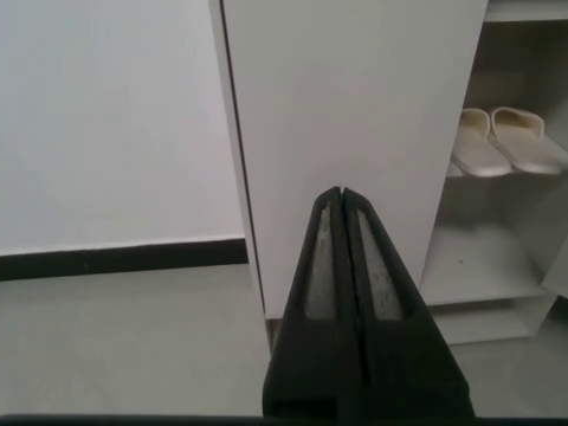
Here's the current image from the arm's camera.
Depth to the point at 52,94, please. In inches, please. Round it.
25 inches

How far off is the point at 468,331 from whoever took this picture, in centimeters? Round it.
69 centimeters

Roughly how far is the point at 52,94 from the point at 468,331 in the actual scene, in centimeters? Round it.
80 centimeters

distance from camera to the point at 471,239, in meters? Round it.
0.69 meters

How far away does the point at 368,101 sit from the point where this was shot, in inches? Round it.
15 inches

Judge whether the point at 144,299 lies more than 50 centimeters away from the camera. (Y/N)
Y

